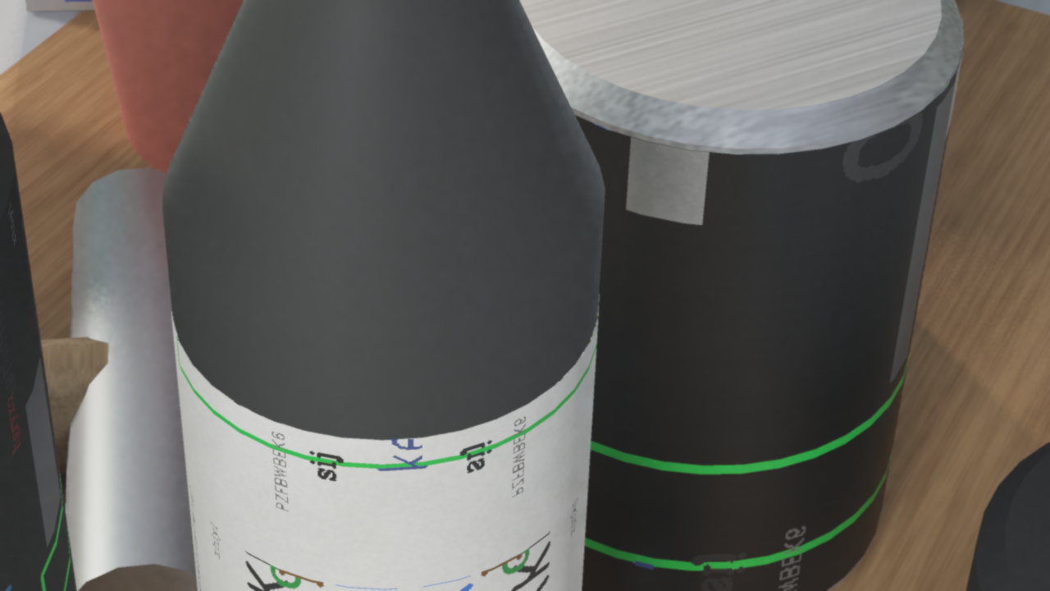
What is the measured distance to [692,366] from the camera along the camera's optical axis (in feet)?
1.152

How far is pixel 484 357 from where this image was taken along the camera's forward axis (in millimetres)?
272

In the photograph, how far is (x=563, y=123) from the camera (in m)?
0.276

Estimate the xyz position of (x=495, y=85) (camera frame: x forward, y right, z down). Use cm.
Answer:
(26.3, -0.3, -2.4)

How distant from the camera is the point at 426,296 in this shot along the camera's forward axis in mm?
264

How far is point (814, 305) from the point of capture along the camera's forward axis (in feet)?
1.136

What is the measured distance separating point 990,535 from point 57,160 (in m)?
0.231

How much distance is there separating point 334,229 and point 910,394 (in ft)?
0.686

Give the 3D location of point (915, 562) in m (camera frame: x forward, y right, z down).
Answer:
(0.408, 0.071, 0.048)

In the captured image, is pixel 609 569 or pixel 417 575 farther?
pixel 609 569

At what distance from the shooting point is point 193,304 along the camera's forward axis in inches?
10.93

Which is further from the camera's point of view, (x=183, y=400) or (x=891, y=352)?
(x=891, y=352)

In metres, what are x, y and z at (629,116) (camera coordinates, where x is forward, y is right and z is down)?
(0.327, 0.015, -0.026)

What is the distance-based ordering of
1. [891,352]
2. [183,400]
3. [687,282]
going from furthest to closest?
1. [891,352]
2. [687,282]
3. [183,400]

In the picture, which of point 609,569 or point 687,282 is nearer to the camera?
point 687,282

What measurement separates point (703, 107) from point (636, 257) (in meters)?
0.028

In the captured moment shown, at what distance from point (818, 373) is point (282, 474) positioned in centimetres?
10.7

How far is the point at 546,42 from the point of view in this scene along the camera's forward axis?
13.28 inches

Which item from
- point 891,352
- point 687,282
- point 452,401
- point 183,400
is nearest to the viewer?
point 452,401

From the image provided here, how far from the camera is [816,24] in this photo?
343 mm

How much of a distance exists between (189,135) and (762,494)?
13.3cm

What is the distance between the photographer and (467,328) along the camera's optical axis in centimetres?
26.7
